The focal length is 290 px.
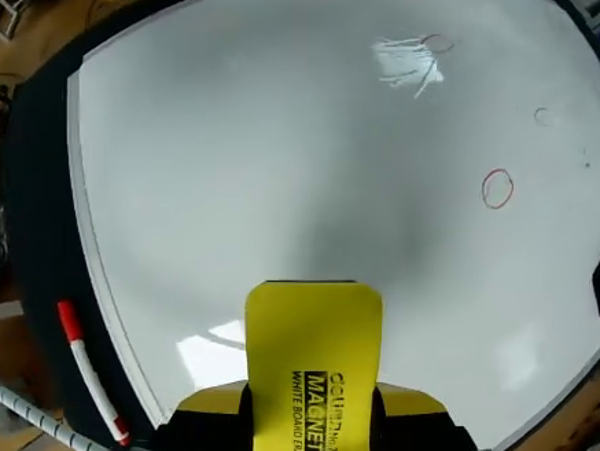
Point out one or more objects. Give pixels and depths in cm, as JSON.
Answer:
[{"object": "red circle", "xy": [496, 187], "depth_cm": 21.8}, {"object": "eraser", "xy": [312, 392], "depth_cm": 8.5}, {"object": "marker", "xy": [89, 371], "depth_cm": 18.3}]

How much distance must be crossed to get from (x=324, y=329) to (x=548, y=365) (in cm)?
30.2

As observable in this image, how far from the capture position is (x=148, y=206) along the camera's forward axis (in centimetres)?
20.8

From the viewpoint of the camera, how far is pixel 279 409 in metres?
0.08

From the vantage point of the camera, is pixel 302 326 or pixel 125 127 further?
pixel 125 127

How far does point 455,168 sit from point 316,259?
0.464 ft

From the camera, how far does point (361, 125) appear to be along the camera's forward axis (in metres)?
0.22

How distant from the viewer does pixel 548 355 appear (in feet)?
0.65

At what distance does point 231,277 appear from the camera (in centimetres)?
20.2

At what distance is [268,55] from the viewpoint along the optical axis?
8.94 inches

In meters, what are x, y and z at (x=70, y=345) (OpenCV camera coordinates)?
(-0.212, 0.100, 0.185)

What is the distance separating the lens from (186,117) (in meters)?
0.22

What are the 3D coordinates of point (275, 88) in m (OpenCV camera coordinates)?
(-0.021, -0.115, 0.223)

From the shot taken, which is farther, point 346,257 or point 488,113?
point 488,113

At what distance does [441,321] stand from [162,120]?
0.28 metres

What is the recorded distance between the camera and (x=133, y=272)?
20.0cm

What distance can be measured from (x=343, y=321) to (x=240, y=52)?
244mm

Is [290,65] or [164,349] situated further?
[290,65]
